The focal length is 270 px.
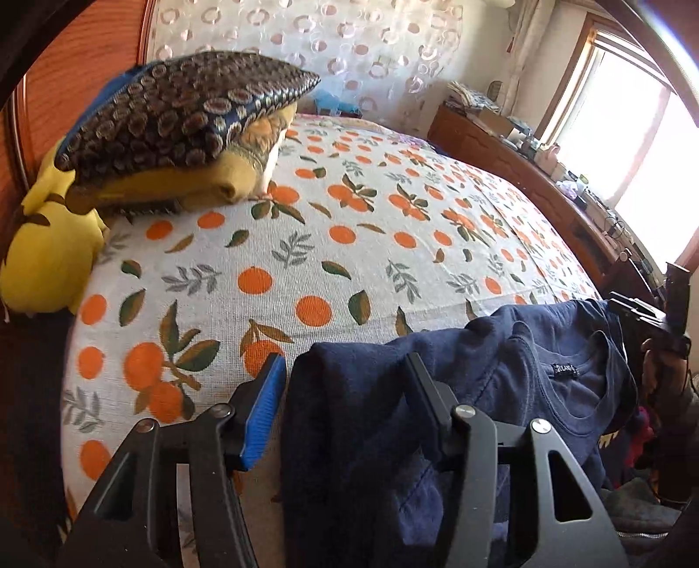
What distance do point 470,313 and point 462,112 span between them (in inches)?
88.91

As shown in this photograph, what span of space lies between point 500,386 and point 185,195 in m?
0.209

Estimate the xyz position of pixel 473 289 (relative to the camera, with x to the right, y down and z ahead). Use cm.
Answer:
(11.1, -0.4, 21.0)

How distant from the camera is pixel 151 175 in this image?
127mm

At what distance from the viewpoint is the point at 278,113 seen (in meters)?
0.189

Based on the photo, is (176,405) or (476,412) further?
(176,405)

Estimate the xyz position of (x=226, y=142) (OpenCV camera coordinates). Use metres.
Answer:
(-0.064, -0.083, 0.121)

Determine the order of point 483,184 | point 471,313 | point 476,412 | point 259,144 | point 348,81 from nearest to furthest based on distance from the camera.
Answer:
1. point 476,412
2. point 259,144
3. point 471,313
4. point 483,184
5. point 348,81

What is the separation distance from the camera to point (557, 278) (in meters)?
0.292

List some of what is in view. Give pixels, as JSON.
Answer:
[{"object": "yellow soft toy", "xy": [44, 254]}, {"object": "bright window", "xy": [634, 144]}]

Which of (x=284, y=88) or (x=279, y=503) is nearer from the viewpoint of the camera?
(x=279, y=503)

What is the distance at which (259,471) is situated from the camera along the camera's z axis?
9.6 centimetres

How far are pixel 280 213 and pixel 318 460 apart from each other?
17.0 centimetres

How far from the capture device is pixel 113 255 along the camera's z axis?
13.3cm

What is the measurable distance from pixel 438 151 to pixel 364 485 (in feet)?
5.466

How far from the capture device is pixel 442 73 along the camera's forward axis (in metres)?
1.533

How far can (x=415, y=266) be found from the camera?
0.204m

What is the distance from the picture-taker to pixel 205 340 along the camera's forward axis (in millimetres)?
125
